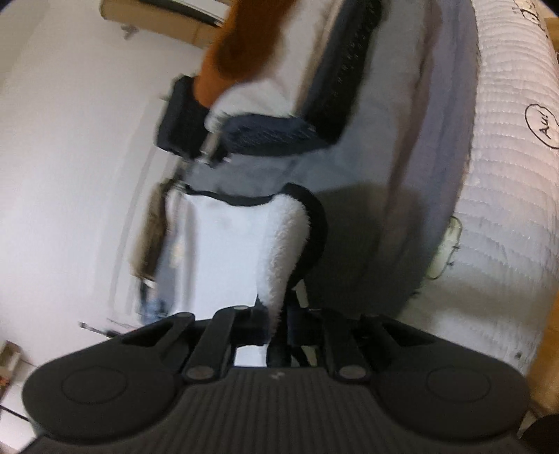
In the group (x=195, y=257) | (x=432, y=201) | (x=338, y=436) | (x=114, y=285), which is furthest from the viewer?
(x=114, y=285)

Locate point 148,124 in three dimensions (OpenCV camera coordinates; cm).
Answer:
(-95.6, -82.0, 164.1)

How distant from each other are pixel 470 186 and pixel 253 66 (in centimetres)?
25.6

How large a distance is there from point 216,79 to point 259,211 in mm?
168

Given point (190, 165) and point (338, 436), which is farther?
point (190, 165)

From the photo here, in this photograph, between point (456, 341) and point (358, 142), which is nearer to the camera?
point (456, 341)

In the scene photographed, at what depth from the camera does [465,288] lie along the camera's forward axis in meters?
0.126

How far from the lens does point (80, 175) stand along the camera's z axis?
1533 millimetres

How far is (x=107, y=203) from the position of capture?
1.650 metres

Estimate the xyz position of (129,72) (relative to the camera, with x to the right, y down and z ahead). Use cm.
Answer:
(-114.6, -125.7, 149.1)

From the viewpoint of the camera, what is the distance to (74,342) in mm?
1768

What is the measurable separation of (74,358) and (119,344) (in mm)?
15

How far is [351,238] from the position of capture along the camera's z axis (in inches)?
7.72

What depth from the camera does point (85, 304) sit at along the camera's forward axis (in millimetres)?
1757

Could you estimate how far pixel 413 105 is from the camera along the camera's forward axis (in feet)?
0.591

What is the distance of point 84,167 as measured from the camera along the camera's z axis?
5.036 ft

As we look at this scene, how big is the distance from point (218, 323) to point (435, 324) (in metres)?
0.135
